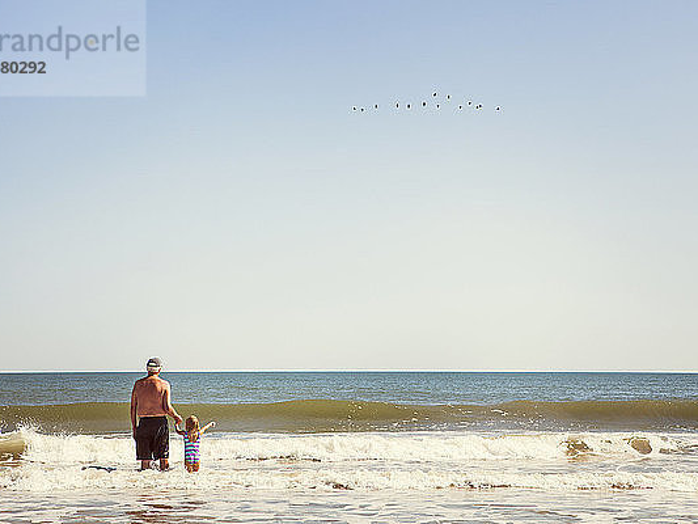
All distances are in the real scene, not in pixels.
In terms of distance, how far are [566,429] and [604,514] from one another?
15.0 m

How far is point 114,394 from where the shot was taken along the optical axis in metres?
56.7

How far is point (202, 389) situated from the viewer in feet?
219

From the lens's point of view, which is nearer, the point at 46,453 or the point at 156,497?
the point at 156,497

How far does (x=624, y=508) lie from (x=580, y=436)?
9.34 metres

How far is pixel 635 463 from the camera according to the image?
1585 cm

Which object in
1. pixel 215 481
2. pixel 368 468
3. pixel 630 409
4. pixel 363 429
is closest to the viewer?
pixel 215 481

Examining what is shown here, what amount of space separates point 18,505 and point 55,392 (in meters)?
46.9

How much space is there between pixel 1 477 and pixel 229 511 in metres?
4.96

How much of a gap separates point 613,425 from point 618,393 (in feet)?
124

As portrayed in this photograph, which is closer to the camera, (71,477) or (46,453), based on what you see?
(71,477)

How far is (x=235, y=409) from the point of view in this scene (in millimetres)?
27930

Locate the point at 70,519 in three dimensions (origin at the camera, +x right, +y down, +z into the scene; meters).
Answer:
(-3.32, 3.07, 9.09)

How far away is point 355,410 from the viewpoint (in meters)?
28.8

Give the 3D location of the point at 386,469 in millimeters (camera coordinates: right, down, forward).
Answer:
(707, 3870, 14272)

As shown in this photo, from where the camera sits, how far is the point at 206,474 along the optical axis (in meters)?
12.8

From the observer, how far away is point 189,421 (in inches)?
510

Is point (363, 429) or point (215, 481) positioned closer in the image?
point (215, 481)

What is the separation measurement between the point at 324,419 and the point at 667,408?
46.0 feet

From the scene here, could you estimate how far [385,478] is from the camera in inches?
492

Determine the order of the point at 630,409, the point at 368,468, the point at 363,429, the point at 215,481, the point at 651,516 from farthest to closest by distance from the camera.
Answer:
the point at 630,409 → the point at 363,429 → the point at 368,468 → the point at 215,481 → the point at 651,516

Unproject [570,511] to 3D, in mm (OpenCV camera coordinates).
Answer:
(2860, 3227, 9925)

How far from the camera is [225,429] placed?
2375 centimetres
